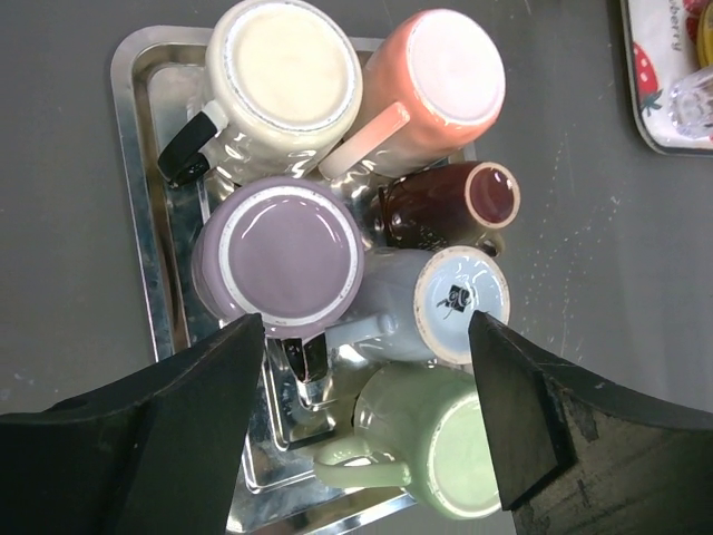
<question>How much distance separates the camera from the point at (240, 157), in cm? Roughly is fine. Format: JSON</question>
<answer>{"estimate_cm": 25}</answer>
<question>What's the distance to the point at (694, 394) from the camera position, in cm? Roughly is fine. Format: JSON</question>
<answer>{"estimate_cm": 47}</answer>
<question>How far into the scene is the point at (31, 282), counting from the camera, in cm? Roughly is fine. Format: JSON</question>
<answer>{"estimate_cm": 25}</answer>
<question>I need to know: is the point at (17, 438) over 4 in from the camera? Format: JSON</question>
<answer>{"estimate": false}</answer>
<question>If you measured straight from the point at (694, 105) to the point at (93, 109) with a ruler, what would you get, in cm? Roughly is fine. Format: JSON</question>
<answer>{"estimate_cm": 57}</answer>
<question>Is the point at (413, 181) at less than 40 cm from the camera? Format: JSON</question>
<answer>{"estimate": true}</answer>
